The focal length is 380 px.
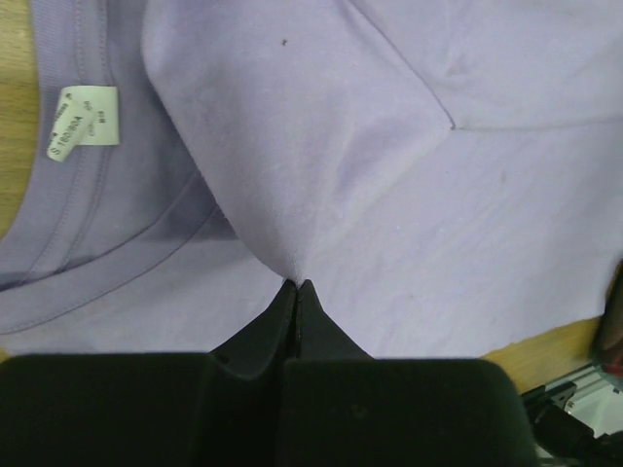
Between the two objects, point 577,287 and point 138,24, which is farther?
point 577,287

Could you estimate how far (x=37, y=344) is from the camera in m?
0.179

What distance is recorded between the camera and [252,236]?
171 mm

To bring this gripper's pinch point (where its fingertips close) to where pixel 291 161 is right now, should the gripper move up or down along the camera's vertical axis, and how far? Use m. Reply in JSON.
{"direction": "up", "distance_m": 0.057}

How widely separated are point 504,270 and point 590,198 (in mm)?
151

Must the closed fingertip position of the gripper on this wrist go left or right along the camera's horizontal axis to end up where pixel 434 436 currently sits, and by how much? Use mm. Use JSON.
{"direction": "right", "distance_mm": 16}

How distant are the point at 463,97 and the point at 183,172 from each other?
8.02 inches

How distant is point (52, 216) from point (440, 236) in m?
0.261

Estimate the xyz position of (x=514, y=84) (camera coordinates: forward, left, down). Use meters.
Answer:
(0.296, -0.157, -0.121)

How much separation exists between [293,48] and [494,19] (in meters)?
0.160

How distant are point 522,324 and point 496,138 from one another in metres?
0.243

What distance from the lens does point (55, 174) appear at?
0.531 ft

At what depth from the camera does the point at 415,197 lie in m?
0.280

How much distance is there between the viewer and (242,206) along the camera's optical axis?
17.3 cm

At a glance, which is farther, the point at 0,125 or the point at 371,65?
the point at 371,65

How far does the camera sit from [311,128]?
20.0cm

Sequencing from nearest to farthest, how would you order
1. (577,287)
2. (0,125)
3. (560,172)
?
(0,125) → (560,172) → (577,287)

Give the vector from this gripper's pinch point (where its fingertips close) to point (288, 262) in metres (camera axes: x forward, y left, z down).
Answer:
(0.009, 0.004, -0.009)

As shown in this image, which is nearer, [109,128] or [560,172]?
[109,128]

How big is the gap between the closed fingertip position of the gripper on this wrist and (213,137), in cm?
8.0

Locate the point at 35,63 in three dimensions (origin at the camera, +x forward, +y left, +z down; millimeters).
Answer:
(147, 109, -68)

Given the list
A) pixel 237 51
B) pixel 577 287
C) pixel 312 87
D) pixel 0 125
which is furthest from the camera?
pixel 577 287

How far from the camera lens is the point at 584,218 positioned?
17.14 inches

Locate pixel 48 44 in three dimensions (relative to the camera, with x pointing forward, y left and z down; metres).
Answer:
(0.147, 0.104, -0.076)

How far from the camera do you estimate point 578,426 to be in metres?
0.503

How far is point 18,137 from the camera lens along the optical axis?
152 millimetres
